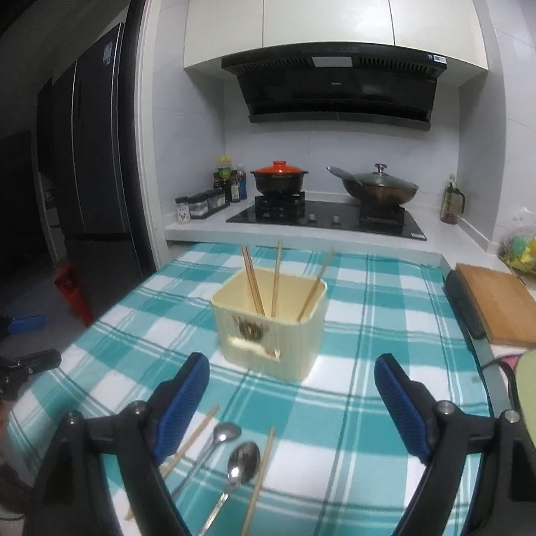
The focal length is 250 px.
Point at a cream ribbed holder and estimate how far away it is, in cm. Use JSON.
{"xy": [270, 325], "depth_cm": 33.5}
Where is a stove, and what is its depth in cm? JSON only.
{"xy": [323, 214], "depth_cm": 100.7}
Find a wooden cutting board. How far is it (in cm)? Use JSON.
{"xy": [504, 305], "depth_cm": 40.1}
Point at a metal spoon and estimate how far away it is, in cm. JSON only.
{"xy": [240, 461], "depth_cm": 24.9}
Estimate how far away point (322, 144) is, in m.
1.133
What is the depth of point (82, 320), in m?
1.433
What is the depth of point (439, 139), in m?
0.941
